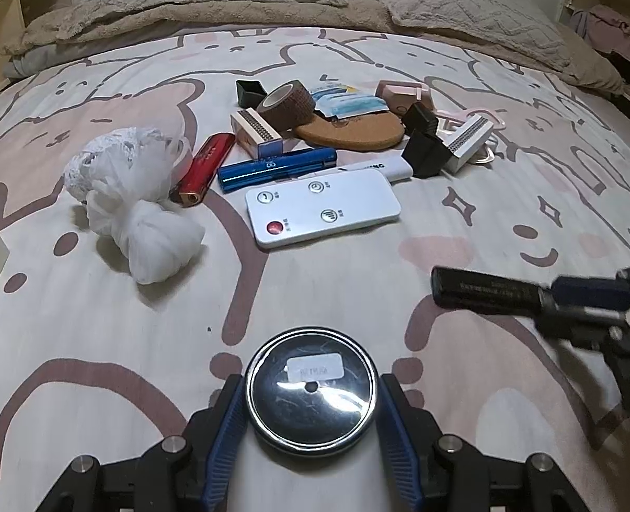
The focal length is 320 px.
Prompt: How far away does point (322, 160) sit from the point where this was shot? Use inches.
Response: The depth is 8.3 inches.

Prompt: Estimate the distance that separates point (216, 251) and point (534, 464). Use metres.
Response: Around 0.161 metres.

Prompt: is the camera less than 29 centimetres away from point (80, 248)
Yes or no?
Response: Yes

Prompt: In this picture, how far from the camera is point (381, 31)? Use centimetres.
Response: The camera is 62.0 centimetres from point (381, 31).

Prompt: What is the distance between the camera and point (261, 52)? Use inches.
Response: Close to 16.1 inches.

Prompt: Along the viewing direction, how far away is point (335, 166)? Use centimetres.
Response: Point (335, 166) sits about 21.7 centimetres away.

